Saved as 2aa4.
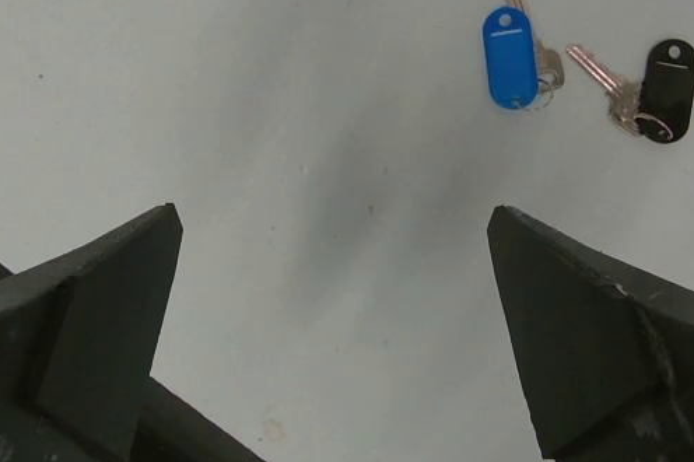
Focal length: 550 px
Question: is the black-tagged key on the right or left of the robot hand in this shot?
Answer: right

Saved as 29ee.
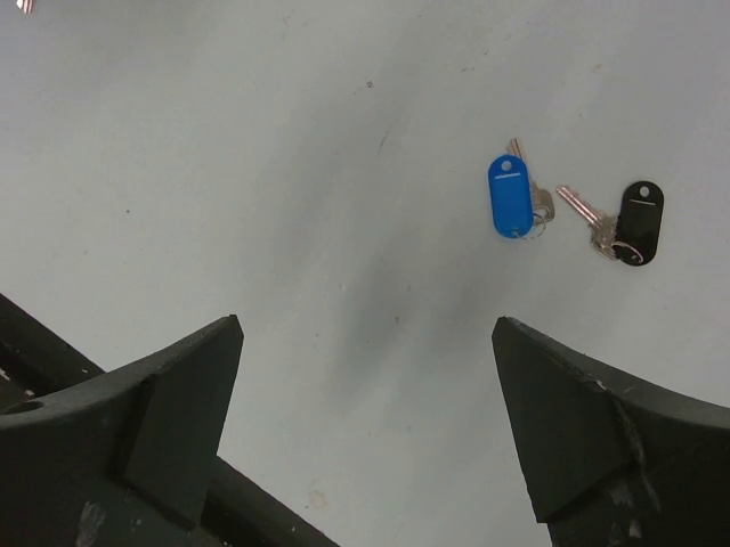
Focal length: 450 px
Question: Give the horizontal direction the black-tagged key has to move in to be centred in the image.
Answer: left

